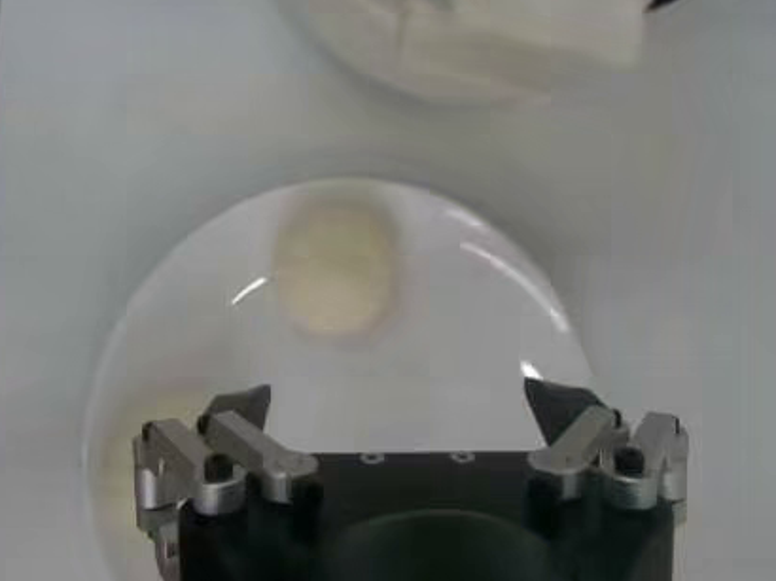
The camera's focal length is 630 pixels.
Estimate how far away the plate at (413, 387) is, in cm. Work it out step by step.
True size ~ 28.7 cm
Edge pixels: (85, 433), (538, 271)
Size in the image = sqrt((538 - 85)**2 + (433 - 271)**2) = 481 px
Distance from the camera = focal length * true size / size in the image = 630 * 28.7 / 481 = 37.6 cm
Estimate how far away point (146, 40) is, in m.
0.399
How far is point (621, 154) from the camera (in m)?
0.454
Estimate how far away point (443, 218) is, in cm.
40.2
